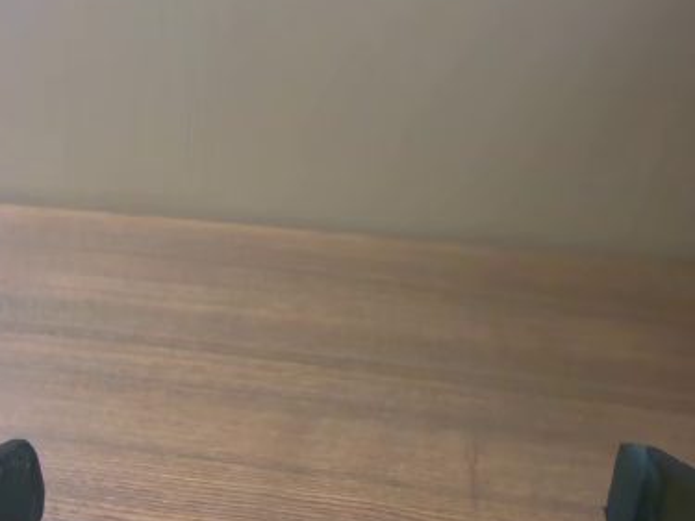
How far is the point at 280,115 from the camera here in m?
0.589

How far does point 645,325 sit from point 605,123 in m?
0.198

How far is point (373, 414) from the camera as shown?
37.9cm

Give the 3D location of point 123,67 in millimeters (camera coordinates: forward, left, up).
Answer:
(579, 219, 189)

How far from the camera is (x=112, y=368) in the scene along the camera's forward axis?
0.404 m

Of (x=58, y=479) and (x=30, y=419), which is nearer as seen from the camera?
(x=58, y=479)

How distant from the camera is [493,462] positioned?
0.350 metres

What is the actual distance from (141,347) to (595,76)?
1.501 ft

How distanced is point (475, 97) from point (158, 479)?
0.429 metres

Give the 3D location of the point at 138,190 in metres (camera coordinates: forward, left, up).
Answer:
(0.635, 0.223, 0.075)

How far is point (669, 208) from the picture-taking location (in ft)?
1.971

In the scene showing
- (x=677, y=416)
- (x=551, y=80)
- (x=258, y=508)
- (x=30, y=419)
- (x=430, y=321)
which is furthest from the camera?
(x=551, y=80)

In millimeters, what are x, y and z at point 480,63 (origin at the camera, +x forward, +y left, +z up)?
(555, -123, 182)

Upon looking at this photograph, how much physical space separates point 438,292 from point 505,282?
6.7cm

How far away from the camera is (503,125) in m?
0.577

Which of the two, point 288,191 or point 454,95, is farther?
point 288,191

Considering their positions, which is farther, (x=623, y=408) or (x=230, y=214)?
(x=230, y=214)

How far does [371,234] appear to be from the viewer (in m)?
0.628

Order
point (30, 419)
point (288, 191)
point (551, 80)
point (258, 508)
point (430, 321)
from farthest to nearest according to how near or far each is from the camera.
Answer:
1. point (288, 191)
2. point (551, 80)
3. point (430, 321)
4. point (30, 419)
5. point (258, 508)

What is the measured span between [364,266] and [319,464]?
0.249m

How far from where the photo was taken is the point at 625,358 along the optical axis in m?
0.452

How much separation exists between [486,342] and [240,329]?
18.7 centimetres

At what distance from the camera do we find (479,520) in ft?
1.026
